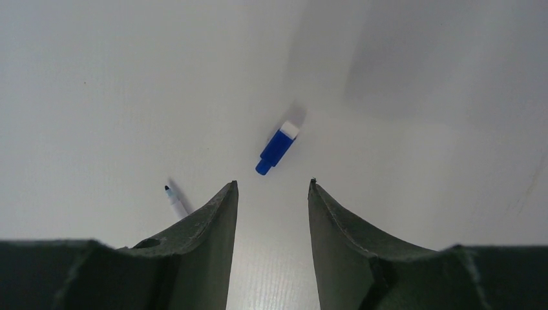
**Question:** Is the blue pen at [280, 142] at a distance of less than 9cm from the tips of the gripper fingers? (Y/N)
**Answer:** Y

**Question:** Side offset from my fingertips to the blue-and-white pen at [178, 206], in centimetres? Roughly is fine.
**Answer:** Maybe 8cm to the left.

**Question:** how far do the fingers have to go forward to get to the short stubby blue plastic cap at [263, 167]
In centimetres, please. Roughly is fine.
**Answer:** The short stubby blue plastic cap at [263, 167] is 3cm ahead.

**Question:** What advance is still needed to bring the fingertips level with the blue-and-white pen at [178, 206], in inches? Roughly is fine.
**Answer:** 1in in the pointing direction.

